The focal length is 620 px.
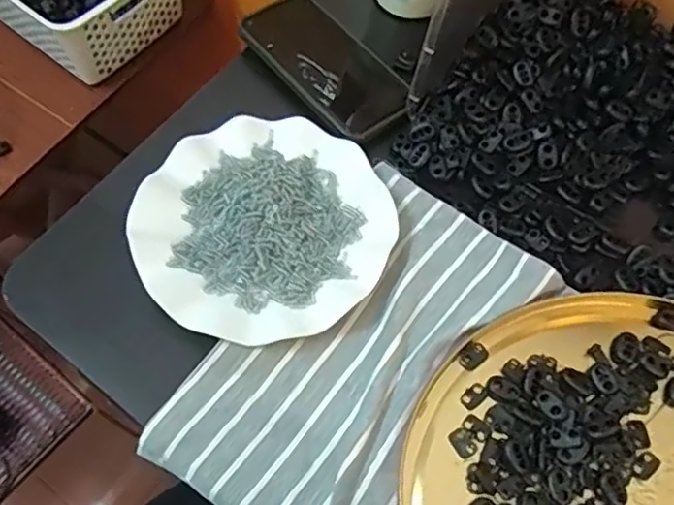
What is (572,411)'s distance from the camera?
0.40 m

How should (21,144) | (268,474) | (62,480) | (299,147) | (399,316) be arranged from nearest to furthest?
(268,474), (399,316), (299,147), (21,144), (62,480)

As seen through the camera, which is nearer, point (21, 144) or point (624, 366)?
point (624, 366)

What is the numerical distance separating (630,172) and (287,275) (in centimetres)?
27.5

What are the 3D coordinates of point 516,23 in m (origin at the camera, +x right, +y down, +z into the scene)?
(0.136, -0.174, 0.492)

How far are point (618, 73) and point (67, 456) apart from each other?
112.1 cm

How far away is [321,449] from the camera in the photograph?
15.46 inches

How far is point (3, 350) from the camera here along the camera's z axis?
0.86 metres

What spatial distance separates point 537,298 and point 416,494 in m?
0.16

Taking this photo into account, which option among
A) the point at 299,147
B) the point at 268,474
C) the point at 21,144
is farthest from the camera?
the point at 21,144

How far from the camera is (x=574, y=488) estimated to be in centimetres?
38.0

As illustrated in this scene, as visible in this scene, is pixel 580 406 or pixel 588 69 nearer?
pixel 580 406

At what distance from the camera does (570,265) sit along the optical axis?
456 mm

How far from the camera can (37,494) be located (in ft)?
3.65

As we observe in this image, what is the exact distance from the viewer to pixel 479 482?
384 mm

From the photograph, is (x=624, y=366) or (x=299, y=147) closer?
(x=624, y=366)

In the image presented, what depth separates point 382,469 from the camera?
1.274 ft

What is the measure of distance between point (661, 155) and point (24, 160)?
2.276 ft

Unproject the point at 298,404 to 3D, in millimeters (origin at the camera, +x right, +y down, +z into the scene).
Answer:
(-27, 102, 406)

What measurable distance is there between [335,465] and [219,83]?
0.33 m

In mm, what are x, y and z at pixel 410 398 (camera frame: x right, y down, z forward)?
(48, 97, 408)

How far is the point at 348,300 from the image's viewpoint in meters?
0.42

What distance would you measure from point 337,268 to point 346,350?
58 mm
